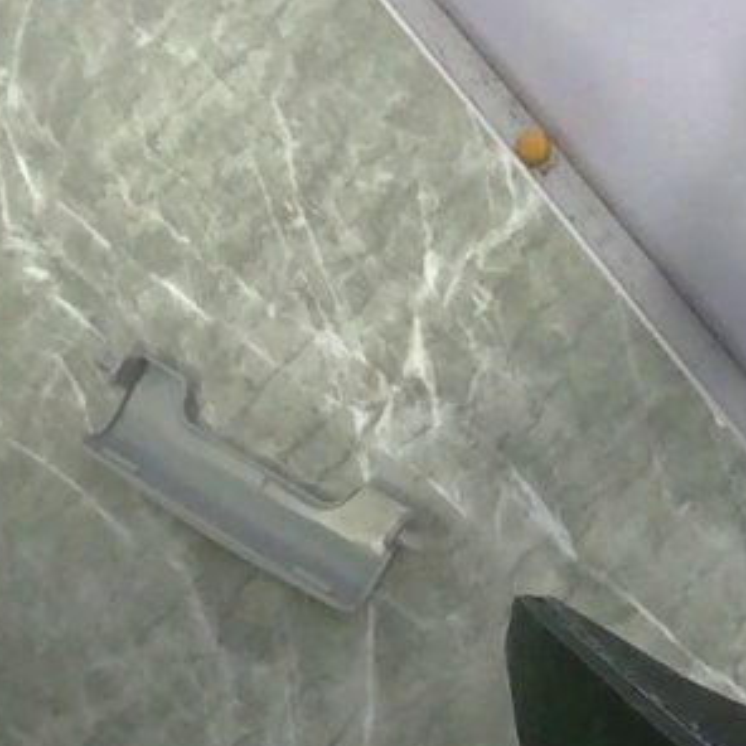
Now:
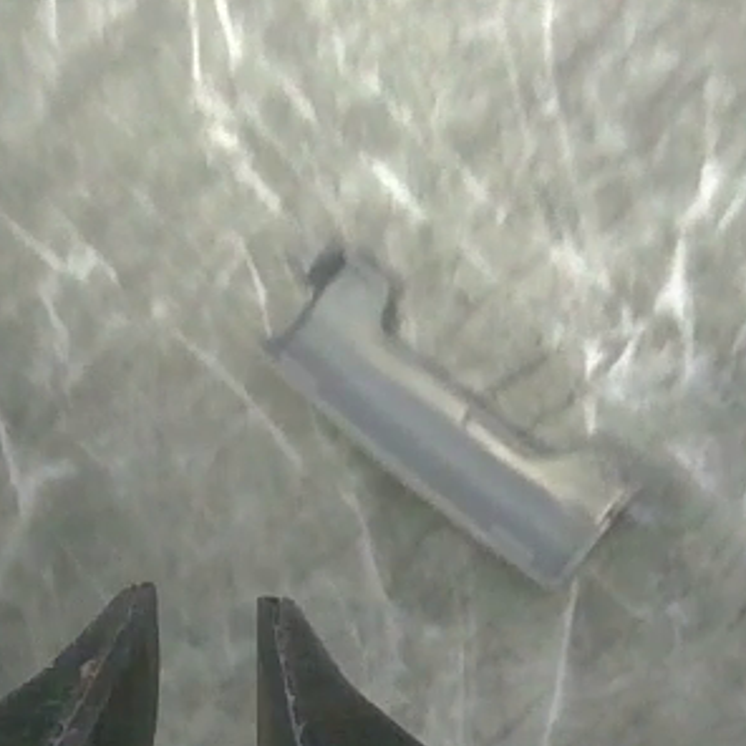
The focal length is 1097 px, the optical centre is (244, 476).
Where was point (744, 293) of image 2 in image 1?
[471, 352]
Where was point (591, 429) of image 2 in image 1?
[366, 477]
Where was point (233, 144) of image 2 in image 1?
[43, 276]
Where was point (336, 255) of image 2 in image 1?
[139, 359]
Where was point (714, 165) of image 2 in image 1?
[433, 254]
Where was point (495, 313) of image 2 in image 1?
[277, 392]
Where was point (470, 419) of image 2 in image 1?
[267, 482]
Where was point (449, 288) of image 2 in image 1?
[237, 376]
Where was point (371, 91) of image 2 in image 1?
[154, 222]
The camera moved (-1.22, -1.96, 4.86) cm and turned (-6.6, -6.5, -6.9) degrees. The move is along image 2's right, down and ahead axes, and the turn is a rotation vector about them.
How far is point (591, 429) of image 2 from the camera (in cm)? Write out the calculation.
Same point in image 1: (366, 477)
Lens distortion: small
Without the rotation = (366, 477) rotated by (6.6, 6.5, 6.9) degrees = (502, 372)
Disparity in x = 502 - 591 = -89 px
Pixels from centre = 502 - 244 = 258 px
Depth = (focal length * move right - pixels from centre * move ahead) / disparity = (1097 * (-1.22) - 258 * 4.86) / (-89) = (-1338.34 - 1253.88) / (-89) = -2592.22 / (-89) = 29.1 cm
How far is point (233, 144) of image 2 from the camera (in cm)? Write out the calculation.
Same point in image 1: (43, 276)
Lens distortion: small
Without the rotation = (43, 276) rotated by (6.6, 6.5, 6.9) degrees = (199, 130)
Disparity in x = 199 - 233 = -34 px
Pixels from centre = 199 - 244 = -45 px
Depth = (focal length * move right - pixels from centre * move ahead) / disparity = (1097 * (-1.22) - (-45) * 4.86) / (-34) = (-1338.34 - (-218.7)) / (-34) = -1119.64 / (-34) = 32.9 cm
